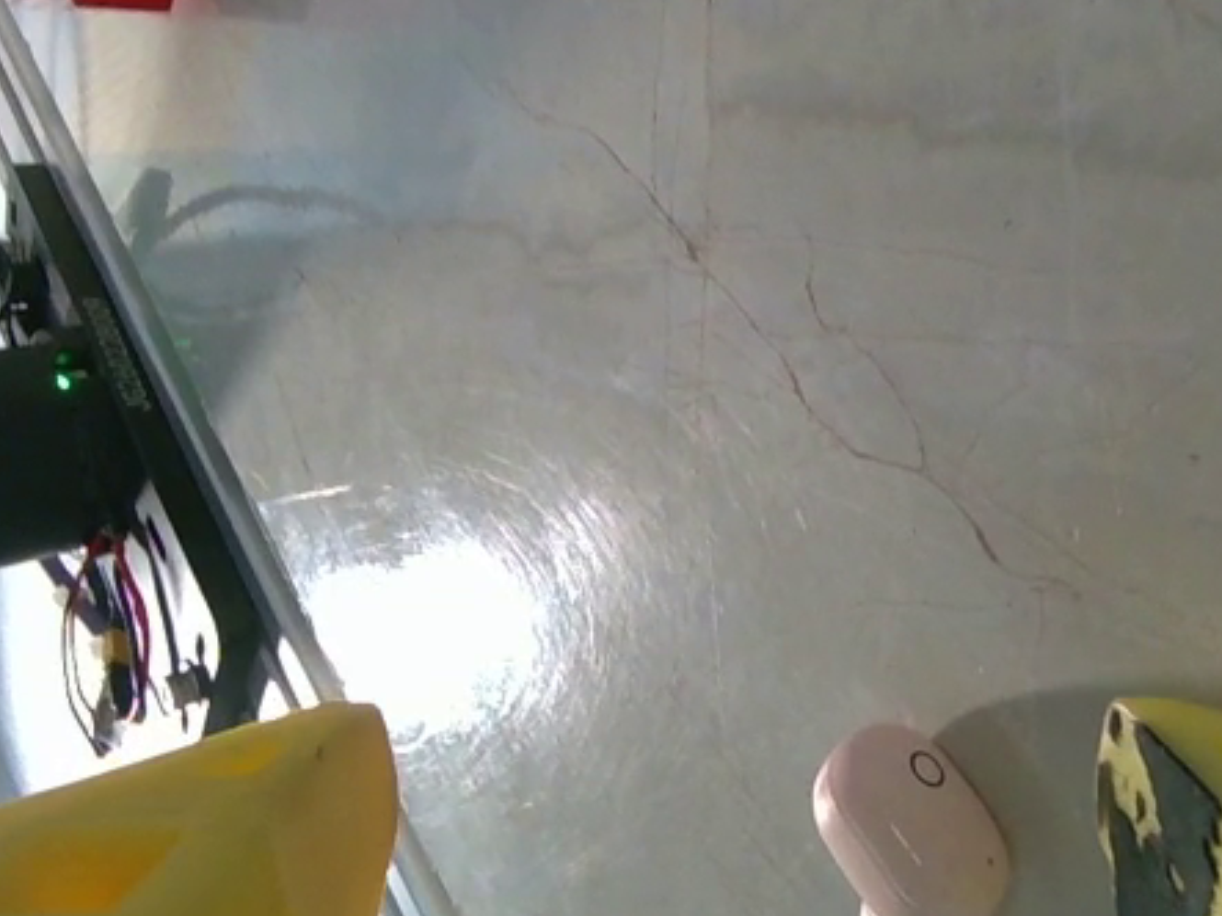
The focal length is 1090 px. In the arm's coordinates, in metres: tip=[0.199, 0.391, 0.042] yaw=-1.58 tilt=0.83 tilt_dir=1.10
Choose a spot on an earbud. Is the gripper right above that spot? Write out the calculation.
Earbud: pixel (914, 826)
Where the gripper would land: (945, 653)
Offset right in the image ≈ 0.001 m
Offset up in the image ≈ -0.016 m
Image right, in the arm's axes = (cos(yaw), sin(yaw)) = (cos(-1.58), sin(-1.58)) = (-0.009, -1.000)
Image up, in the arm's axes = (-sin(yaw), cos(yaw)) = (1.000, -0.009)
Move = offset right · image right + offset up · image up = 0.001 · (-0.009, -1.000) + (-0.016) · (1.000, -0.009) = (-0.016, -0.001) m
Goal = tip + move = (0.199, 0.391) + (-0.016, -0.001) = (0.183, 0.390) m
Length of the move = √((-0.016)² + (-0.001)²) = 0.016 m
Lined up (within 0.02 m)? 0.016 < 0.02, so yes
